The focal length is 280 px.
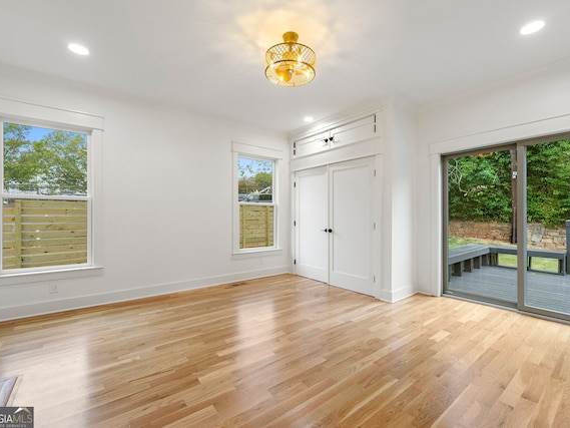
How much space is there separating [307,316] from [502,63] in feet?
11.5

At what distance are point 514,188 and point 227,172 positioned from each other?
4067mm

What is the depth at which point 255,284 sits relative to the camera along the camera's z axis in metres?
4.65

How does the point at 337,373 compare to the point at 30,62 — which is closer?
the point at 337,373

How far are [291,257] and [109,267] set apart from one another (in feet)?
9.97

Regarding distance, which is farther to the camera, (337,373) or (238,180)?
(238,180)

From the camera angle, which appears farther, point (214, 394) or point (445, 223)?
point (445, 223)

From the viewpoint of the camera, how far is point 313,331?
280 centimetres

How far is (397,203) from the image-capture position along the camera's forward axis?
3820 mm

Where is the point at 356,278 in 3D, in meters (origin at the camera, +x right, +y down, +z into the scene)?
(1.09, 0.98, 4.21)

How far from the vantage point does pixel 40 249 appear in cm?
337

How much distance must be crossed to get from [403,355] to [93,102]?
4.51 meters

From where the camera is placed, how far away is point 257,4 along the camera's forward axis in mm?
2150

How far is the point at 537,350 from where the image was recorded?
2355 mm

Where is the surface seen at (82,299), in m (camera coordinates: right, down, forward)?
(-2.52, 1.06, 3.52)

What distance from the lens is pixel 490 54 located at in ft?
9.10

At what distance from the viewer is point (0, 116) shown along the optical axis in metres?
3.18

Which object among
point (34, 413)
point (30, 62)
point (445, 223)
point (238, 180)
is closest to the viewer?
point (34, 413)

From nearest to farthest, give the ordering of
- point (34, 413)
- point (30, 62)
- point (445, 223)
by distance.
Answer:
point (34, 413)
point (30, 62)
point (445, 223)

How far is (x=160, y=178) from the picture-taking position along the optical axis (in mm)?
4098

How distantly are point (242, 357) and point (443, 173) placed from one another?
3608mm

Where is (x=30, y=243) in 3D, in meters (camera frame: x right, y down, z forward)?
(-2.99, 0.34, 3.32)

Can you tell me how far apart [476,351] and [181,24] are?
3777mm
